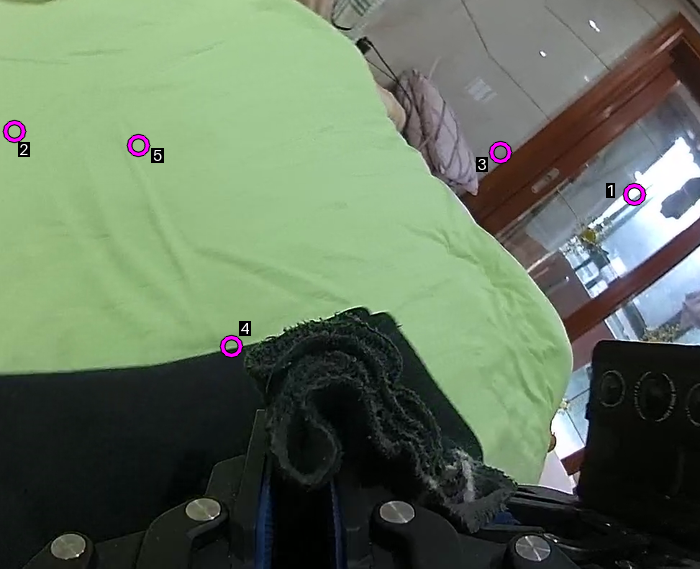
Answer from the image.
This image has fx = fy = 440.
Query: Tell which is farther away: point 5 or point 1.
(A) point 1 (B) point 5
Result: A
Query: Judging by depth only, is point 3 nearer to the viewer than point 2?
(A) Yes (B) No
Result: B
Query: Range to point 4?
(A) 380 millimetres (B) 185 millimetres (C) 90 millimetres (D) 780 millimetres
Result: B
